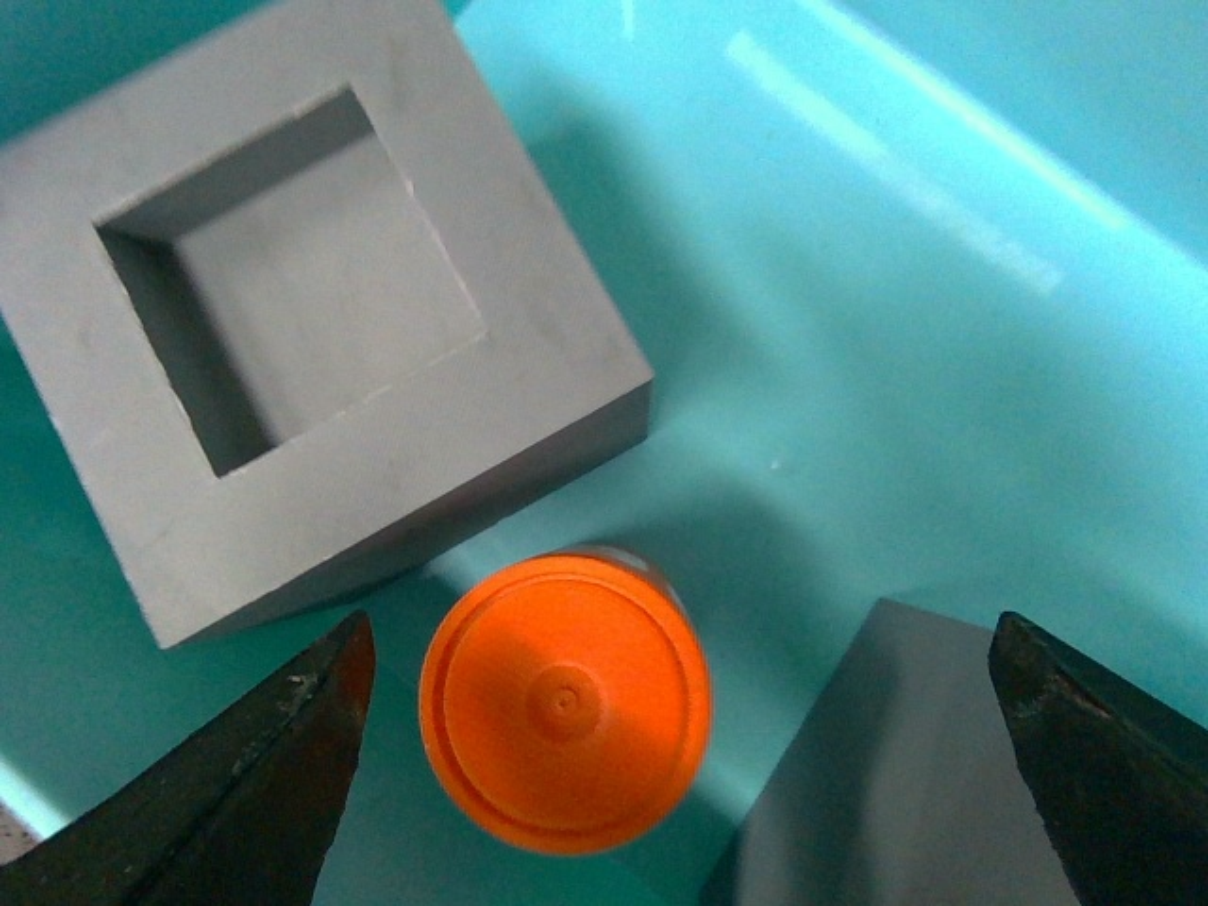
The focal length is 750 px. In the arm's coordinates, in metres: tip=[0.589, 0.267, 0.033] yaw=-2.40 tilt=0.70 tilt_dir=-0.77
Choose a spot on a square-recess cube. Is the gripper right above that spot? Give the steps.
Square-recess cube: pixel (321, 335)
Where the gripper would land: (660, 625)
Gap right in the picture: about -0.062 m
Gap up in the picture: about 0.050 m
Picture right, in the arm's axes = (cos(yaw), sin(yaw)) = (cos(-2.40), sin(-2.40)) = (-0.737, -0.675)
Picture up, in the arm's axes = (-sin(yaw), cos(yaw)) = (0.675, -0.737)
Move = gap right * picture right + gap up * picture up = -0.062 * (-0.737, -0.675) + 0.050 * (0.675, -0.737) = (0.079, 0.005) m
Goal = tip + move = (0.589, 0.267) + (0.079, 0.005) = (0.668, 0.272) m
Length of the move = sqrt(0.079^2 + 0.005^2) = 0.079 m
Lined up (within 0.02 m)? 0.079 >= 0.02, so no
